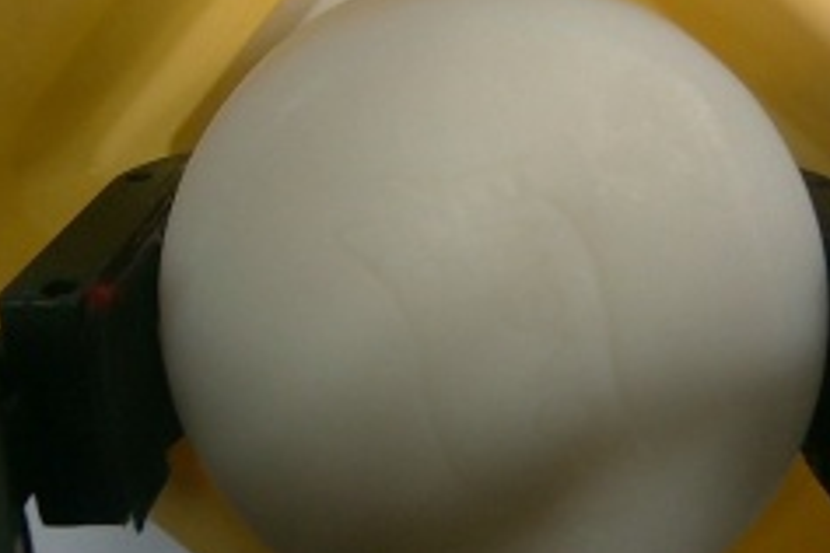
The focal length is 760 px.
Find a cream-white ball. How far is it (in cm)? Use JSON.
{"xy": [495, 281], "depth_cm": 6.8}
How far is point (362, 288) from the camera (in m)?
0.069
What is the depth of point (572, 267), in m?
0.068
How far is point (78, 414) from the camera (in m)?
0.070
